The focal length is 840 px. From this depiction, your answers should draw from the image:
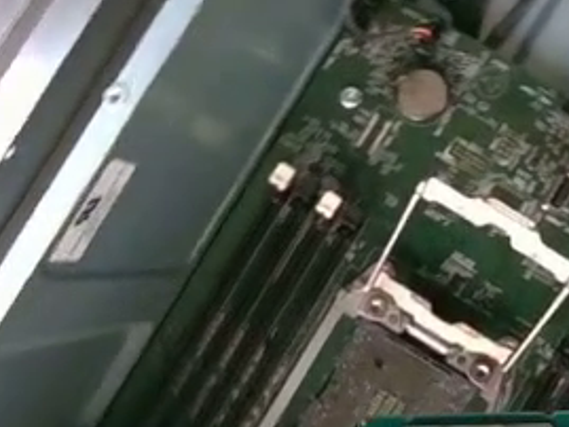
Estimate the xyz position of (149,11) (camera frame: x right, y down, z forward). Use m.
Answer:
(-0.028, -0.044, 0.187)

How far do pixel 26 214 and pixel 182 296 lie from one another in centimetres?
15.1

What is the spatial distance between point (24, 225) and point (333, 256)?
0.505 feet

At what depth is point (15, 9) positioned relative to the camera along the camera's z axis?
1.258 ft

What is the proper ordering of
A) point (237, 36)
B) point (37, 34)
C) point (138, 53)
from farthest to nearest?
1. point (37, 34)
2. point (237, 36)
3. point (138, 53)

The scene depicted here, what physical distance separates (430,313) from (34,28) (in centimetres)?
21.1

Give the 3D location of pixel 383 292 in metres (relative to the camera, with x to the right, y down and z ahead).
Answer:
(0.038, 0.030, 0.315)

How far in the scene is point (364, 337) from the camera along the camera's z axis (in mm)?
319

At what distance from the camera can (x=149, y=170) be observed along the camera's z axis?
245 mm

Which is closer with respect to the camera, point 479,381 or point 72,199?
point 72,199

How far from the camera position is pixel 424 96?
12.47 inches

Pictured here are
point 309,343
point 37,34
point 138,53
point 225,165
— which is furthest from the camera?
point 37,34

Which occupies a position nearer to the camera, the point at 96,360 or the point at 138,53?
the point at 138,53

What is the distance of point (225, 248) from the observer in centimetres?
33.5

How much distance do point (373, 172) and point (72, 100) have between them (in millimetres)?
158

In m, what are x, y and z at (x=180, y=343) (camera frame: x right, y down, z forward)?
(-0.038, 0.050, 0.335)

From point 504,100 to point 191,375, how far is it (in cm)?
16.1

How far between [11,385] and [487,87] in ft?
0.635

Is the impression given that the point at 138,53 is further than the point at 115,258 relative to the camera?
No

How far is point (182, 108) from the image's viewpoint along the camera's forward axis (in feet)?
0.785

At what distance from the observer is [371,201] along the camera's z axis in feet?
1.066

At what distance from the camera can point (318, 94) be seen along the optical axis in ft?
1.087

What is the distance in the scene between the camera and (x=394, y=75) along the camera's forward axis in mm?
322
